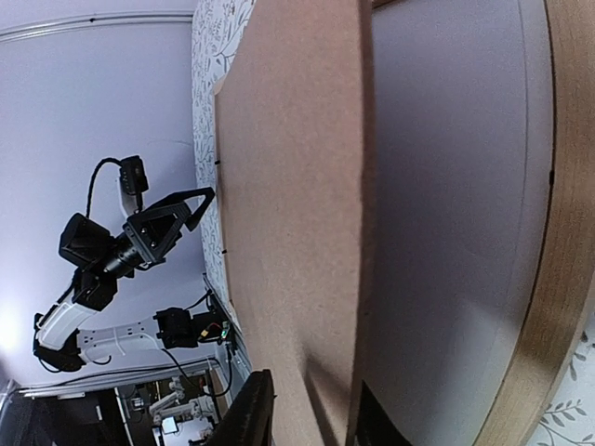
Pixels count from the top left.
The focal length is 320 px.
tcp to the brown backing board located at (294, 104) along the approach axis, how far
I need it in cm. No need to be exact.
It's 4 cm.
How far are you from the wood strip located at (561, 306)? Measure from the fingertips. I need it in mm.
Close to 98 mm.
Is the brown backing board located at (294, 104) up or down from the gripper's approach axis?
It's up.
